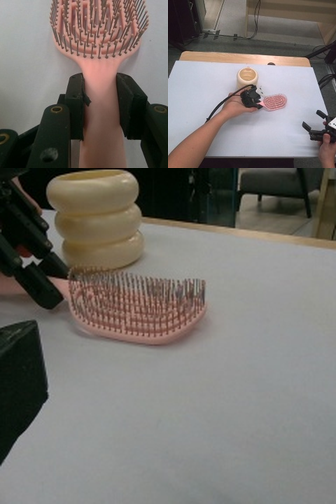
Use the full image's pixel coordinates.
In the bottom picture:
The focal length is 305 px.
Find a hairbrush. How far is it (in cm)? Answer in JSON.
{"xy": [136, 308], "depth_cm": 24.5}
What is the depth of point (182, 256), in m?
0.39
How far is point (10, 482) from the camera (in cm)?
15.0
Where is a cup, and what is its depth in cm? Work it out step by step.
Pixel: (97, 216)
Endpoints: (55, 224), (140, 215)
Apparent span = sqrt((140 - 55)**2 + (224 - 215)**2) = 85 px
True span ~ 9.7 cm
Depth = focal length * true span / apparent span = 305 * 9.7 / 85 = 34.8 cm
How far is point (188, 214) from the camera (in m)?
1.68
